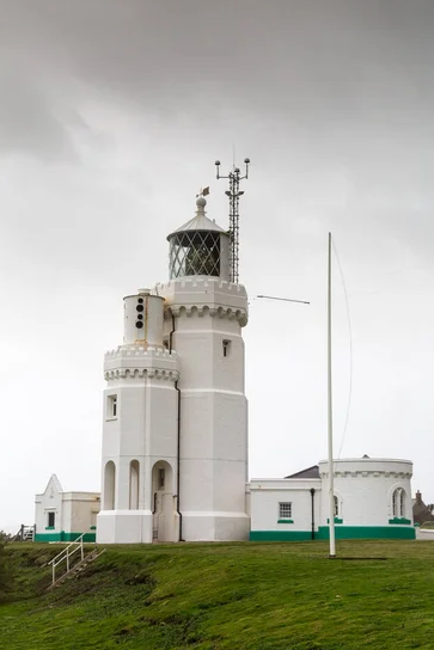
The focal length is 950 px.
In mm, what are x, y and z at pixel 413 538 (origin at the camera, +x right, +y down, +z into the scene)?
(10275, 11185, 49970)

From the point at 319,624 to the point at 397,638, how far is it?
2530mm

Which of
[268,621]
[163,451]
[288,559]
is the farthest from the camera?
[163,451]

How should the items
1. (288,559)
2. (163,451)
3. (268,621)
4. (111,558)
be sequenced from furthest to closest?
1. (163,451)
2. (111,558)
3. (288,559)
4. (268,621)

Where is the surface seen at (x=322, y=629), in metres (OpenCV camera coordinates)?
(2.20, 6.37, 19.95)

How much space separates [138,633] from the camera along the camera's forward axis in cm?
2514

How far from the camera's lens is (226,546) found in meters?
41.2

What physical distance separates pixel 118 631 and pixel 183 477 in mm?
24307

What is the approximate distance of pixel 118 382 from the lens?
49855 millimetres

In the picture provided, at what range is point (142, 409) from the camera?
49374 mm

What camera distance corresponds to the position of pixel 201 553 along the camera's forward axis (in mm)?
36239

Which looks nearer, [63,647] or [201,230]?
[63,647]

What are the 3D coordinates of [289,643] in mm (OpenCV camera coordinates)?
(1504, 6574, 19664)

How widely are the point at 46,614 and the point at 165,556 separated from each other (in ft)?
20.1

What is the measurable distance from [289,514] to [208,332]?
10.6 meters

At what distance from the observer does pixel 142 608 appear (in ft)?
93.5

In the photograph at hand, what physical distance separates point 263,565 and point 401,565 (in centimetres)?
430

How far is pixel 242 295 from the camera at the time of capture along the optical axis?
175 feet

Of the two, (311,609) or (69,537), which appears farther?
(69,537)

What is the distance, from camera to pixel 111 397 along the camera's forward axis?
5036 cm

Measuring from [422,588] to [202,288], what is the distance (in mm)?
31241

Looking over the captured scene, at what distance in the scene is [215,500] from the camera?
5022 cm

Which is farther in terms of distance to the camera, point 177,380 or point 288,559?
point 177,380
